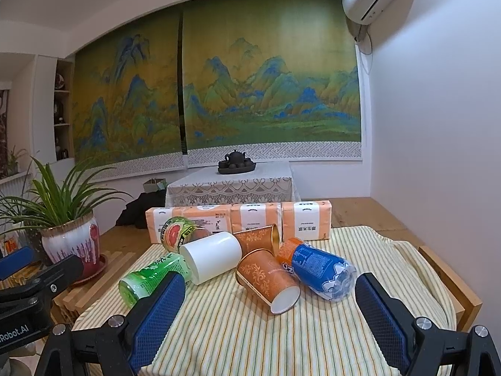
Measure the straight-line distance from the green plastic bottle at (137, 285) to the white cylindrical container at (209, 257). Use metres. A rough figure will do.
about 0.13 metres

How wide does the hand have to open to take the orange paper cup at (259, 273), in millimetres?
about 54 millimetres

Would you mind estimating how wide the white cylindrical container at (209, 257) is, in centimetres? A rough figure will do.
about 7 centimetres

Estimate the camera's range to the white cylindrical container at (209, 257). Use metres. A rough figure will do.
about 0.37 metres

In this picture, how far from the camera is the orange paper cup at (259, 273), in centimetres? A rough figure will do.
about 31 centimetres

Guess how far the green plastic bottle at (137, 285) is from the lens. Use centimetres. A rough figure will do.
about 28 centimetres

